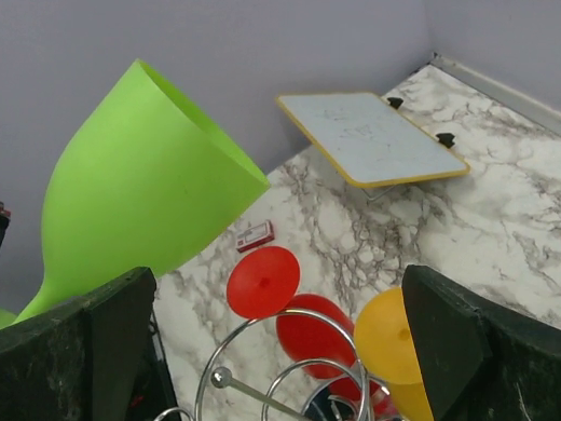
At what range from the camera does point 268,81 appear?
78.0 centimetres

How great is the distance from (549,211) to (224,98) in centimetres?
54.7

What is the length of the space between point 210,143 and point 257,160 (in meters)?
0.712

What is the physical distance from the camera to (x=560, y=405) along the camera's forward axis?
0.202ft

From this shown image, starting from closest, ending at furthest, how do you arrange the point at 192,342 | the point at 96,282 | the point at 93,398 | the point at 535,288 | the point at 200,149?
1. the point at 93,398
2. the point at 200,149
3. the point at 96,282
4. the point at 535,288
5. the point at 192,342

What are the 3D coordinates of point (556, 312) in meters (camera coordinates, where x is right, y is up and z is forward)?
(0.326, -0.121, 0.483)

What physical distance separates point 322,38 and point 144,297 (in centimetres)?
72.7

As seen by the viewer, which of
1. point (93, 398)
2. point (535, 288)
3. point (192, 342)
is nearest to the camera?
point (93, 398)

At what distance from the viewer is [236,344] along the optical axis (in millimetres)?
645

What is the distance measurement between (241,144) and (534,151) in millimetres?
508

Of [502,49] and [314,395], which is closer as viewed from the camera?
[314,395]

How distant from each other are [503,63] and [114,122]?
72.5cm

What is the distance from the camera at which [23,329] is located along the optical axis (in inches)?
3.60

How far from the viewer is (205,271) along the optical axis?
0.764 m

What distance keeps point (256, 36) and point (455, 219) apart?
0.442 metres

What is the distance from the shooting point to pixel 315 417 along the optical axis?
0.514 metres

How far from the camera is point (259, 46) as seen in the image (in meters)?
0.736

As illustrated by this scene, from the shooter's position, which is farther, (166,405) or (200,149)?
(166,405)

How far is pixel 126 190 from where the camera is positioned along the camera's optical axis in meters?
0.169

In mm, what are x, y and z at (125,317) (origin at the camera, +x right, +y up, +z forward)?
(-45, -31, 124)

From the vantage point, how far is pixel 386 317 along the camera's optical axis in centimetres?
32.1

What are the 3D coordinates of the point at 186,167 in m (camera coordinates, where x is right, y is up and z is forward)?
(-0.037, 0.017, 0.168)

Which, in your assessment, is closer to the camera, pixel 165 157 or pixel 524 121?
pixel 165 157
